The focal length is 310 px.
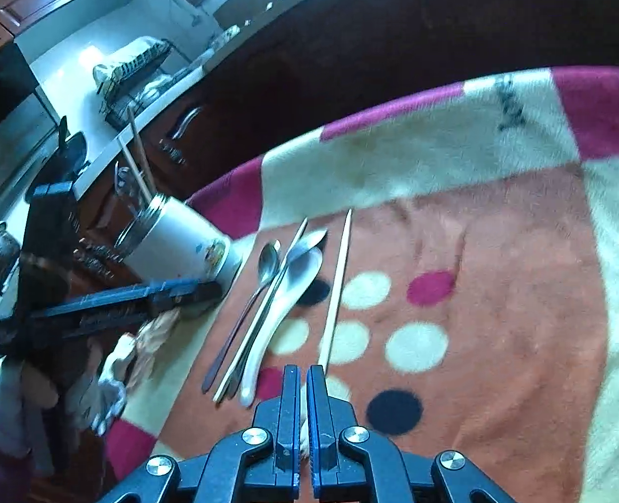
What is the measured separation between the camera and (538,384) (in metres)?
0.110

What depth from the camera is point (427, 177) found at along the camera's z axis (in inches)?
9.48

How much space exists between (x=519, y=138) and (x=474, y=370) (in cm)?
17.8

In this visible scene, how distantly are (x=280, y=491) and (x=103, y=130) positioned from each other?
1632 millimetres

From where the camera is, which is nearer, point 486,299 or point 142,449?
point 486,299

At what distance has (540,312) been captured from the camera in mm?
133

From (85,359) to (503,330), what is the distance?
0.269 meters

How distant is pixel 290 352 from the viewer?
0.735 ft

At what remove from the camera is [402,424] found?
0.141 m

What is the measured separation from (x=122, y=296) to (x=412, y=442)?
180 millimetres

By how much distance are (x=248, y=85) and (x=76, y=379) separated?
3.679 feet

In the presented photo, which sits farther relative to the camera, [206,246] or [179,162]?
[179,162]

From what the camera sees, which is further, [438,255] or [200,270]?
[200,270]

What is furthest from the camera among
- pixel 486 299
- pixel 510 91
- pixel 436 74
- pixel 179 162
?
pixel 179 162

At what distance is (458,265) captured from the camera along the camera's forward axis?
0.187m

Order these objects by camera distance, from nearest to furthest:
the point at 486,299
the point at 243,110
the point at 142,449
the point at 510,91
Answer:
the point at 486,299
the point at 510,91
the point at 142,449
the point at 243,110

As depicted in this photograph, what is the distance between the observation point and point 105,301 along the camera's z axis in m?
0.144

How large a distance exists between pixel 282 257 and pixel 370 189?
0.111 metres

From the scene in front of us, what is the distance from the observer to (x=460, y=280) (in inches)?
7.03

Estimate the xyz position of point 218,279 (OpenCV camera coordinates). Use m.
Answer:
(-0.101, 0.029, 0.328)

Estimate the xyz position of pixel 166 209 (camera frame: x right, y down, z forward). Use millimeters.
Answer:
(-151, -49, 301)

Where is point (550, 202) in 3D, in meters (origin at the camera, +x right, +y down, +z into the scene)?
(0.166, -0.041, 0.162)

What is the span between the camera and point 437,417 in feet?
0.434
